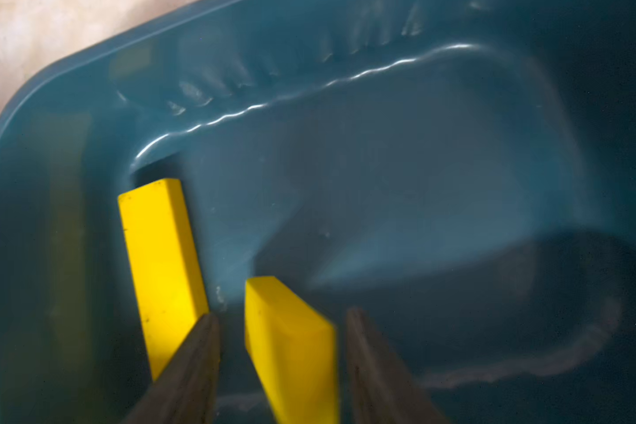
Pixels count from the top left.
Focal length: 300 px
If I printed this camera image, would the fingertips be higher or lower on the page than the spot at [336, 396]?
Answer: The fingertips are higher in the camera image.
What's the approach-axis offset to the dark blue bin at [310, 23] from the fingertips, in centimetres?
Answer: I'd say 6cm.
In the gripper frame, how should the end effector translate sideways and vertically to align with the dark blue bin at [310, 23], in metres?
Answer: Move the gripper 0.01m to the right and 0.08m up.
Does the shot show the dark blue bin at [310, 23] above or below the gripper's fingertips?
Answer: The dark blue bin at [310, 23] appears above the gripper's fingertips in the shot.
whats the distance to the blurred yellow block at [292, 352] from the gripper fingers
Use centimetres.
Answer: roughly 1cm
